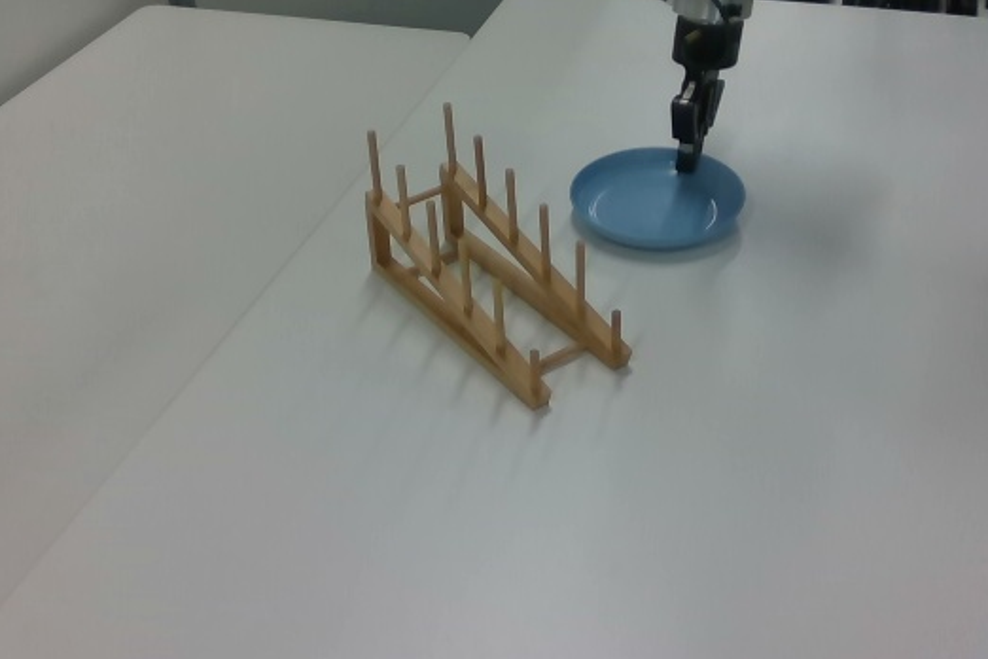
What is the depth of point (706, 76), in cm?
132.3
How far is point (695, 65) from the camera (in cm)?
130.8
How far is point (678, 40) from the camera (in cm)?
131.7
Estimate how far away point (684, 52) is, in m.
1.312
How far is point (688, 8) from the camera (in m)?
1.285
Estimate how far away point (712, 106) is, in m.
1.363
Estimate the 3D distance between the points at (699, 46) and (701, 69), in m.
0.026
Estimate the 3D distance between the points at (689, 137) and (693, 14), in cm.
14.1
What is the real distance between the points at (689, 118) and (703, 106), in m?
0.040
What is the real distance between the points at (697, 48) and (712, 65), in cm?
2.6
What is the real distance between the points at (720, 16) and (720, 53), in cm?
4.5
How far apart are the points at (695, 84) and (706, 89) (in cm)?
2.2
